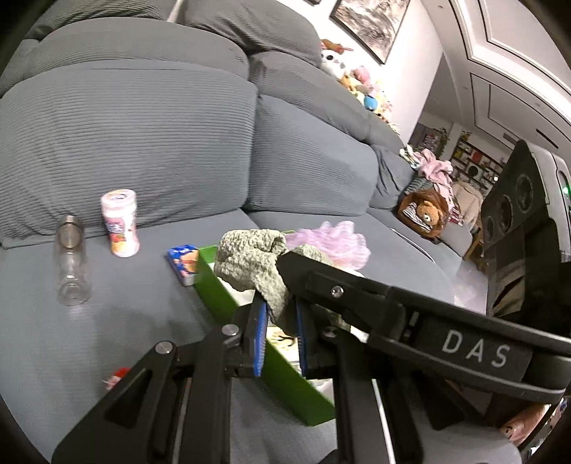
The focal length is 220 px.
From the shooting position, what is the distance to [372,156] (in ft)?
3.112

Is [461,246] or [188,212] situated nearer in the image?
[188,212]

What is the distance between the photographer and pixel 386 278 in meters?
0.547

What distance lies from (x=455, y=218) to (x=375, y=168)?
2.757 feet

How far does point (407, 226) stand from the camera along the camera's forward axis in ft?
3.661

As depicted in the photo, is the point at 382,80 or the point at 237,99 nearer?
the point at 237,99

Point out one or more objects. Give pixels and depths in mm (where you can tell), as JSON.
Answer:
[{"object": "clear bottle", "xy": [71, 263]}, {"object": "green box", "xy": [228, 300], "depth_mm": 242}, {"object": "pink canister", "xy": [120, 222], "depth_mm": 278}, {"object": "green knitted cloth", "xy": [252, 258], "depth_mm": 121}, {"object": "sofa", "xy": [125, 124], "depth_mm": 281}, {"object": "blue packet", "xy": [184, 262], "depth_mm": 317}]

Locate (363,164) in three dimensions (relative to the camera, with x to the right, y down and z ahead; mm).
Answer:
(333, -299, 865)

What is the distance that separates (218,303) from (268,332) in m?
0.075

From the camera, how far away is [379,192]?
1.093m

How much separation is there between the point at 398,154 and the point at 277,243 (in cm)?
158.0

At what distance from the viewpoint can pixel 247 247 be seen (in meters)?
0.131

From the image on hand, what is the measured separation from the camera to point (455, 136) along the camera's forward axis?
3212 mm

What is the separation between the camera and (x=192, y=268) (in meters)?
0.313

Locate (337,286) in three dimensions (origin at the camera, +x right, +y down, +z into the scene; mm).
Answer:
(20, 21, 83)

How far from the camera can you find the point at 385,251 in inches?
27.68

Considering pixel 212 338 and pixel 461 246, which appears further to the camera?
pixel 461 246

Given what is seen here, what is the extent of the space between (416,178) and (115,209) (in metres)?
1.583
